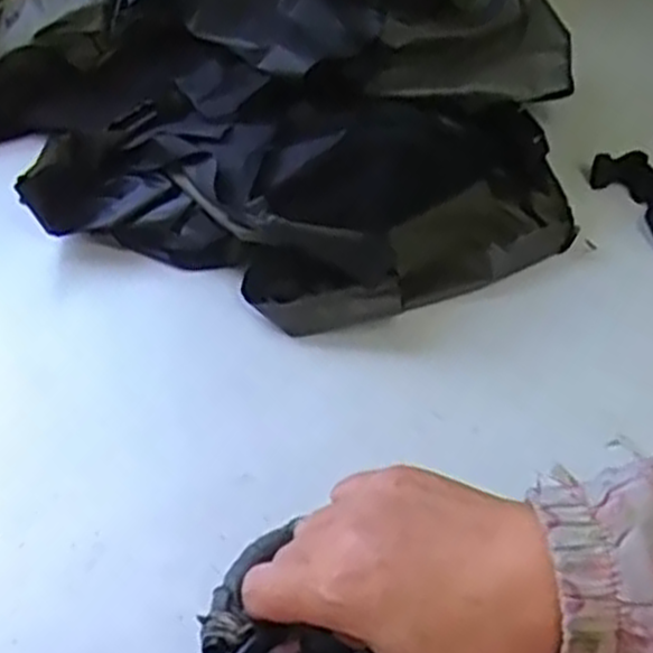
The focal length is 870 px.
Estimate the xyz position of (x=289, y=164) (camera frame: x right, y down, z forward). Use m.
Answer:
(-0.026, -0.116, 0.618)

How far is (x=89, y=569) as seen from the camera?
50.6 cm

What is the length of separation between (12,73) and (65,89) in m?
0.047

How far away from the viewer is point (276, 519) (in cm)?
52.8

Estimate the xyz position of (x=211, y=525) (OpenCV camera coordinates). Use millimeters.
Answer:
(-69, 120, 525)

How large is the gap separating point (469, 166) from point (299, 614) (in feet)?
1.442

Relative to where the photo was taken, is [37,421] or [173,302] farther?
[173,302]

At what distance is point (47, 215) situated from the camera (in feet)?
2.138

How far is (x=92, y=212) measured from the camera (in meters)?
0.668

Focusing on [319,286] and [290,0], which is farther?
[290,0]

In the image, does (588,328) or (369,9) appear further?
(369,9)

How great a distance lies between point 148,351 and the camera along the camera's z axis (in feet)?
1.969

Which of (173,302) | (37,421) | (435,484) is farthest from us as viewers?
(173,302)

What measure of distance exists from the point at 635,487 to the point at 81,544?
1.073 ft

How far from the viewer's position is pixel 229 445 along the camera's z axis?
558mm

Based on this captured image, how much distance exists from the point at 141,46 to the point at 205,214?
0.198 meters

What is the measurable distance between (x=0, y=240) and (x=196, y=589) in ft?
1.096

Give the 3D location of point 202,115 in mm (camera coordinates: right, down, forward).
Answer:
(-99, -169, 690)

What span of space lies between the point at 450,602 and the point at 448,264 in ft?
1.205

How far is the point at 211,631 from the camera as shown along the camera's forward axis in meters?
0.354

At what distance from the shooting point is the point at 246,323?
0.615m

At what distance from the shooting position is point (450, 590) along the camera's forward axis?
326mm

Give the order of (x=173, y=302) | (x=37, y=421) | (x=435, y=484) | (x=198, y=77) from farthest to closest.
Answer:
(x=198, y=77), (x=173, y=302), (x=37, y=421), (x=435, y=484)
